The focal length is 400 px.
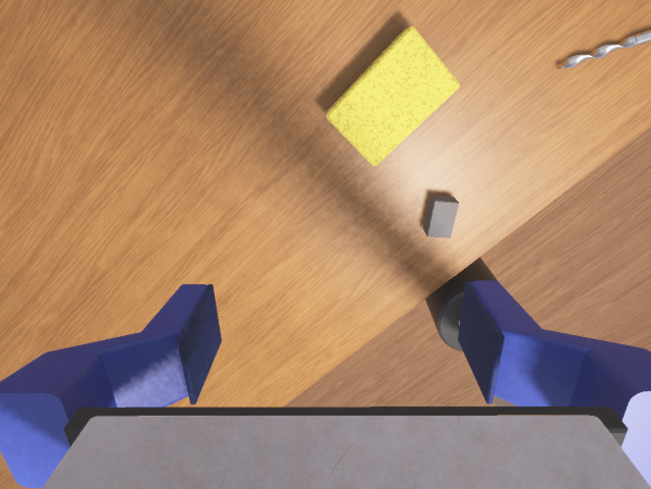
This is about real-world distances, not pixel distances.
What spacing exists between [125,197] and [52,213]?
0.083 m

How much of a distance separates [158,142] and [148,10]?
0.363ft

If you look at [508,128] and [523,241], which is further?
[523,241]

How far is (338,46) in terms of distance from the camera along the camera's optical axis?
13.84 inches

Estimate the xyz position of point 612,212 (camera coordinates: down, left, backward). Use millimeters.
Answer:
(-89, -799, -1115)

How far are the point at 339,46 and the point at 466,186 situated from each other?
0.183 m

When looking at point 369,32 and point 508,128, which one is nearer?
point 369,32

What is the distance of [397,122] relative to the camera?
350mm

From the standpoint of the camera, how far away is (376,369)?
1.365 m

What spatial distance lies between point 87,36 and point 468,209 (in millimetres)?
389

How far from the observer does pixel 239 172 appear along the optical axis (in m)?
0.401

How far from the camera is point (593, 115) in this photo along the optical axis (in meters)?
0.376

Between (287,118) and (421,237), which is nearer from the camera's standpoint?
(287,118)

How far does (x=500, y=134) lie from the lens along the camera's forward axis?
0.384m

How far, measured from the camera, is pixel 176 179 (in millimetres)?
404

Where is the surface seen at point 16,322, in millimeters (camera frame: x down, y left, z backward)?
(93, 371, -482)

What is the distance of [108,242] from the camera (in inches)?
17.14
